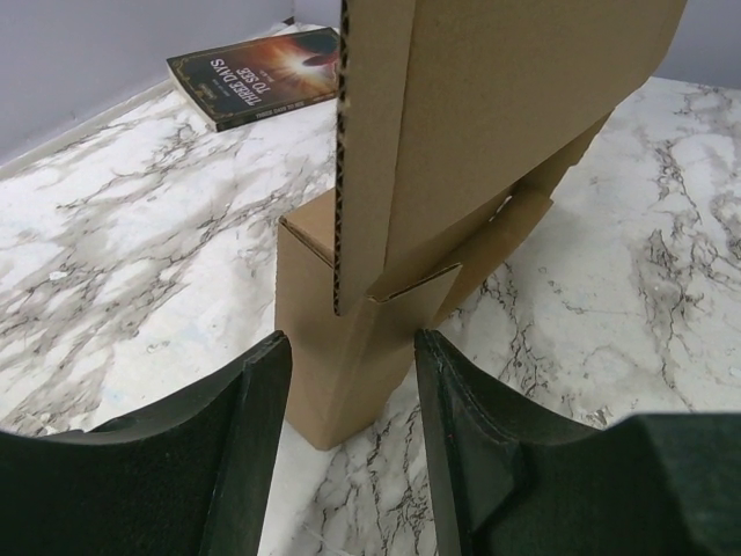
Q1. How far are the pincers' tips from the box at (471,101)? Use a full sentence.
A1. The gap from the gripper tips to the box is around 0.083 m.

